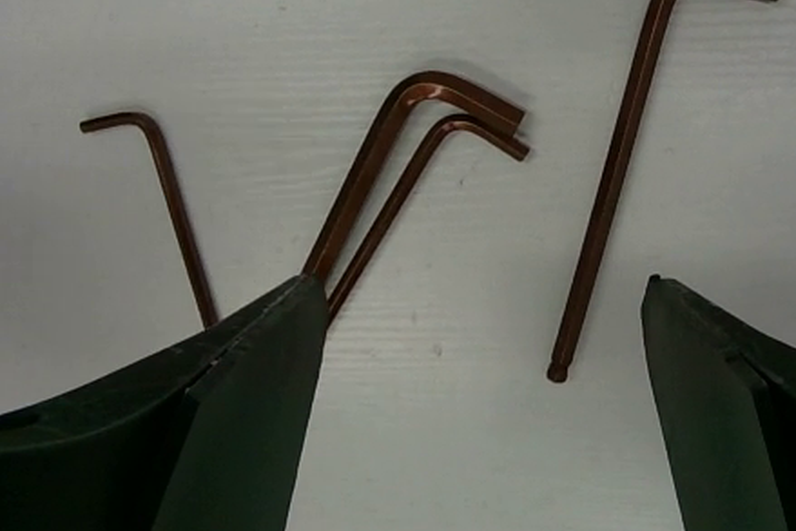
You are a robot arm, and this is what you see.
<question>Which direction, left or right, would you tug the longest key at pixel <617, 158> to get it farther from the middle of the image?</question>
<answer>right</answer>
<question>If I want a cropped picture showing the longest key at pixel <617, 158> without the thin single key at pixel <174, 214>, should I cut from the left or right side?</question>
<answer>left</answer>
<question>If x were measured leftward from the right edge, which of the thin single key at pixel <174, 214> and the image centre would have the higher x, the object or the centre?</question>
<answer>the object</answer>
